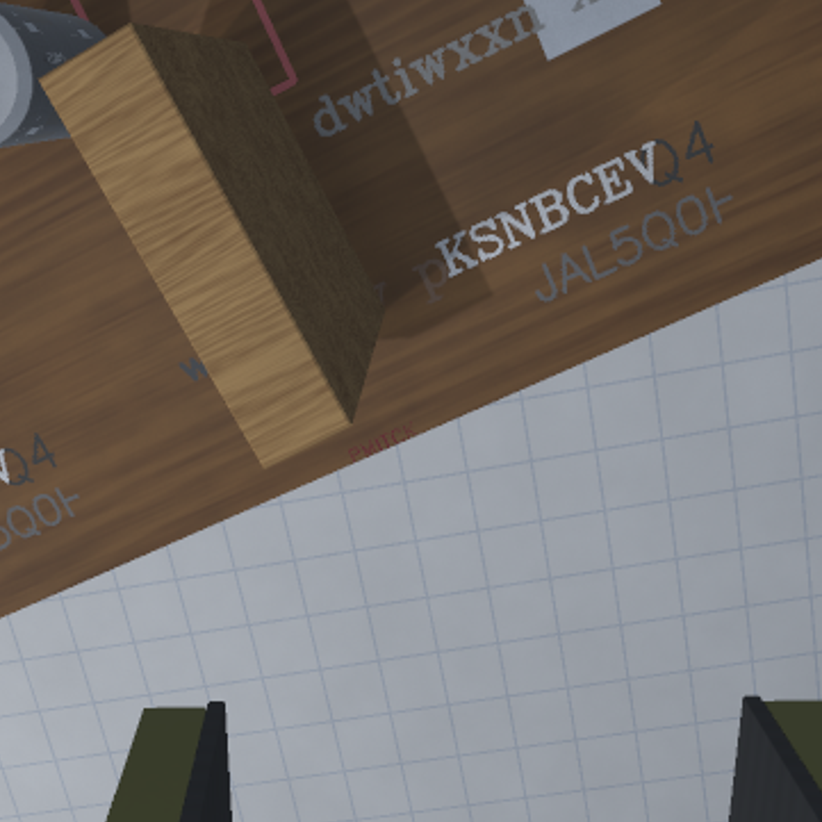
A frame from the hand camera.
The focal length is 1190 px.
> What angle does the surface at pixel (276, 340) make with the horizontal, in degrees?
0°.
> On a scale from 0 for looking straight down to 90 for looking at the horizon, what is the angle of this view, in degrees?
15°.
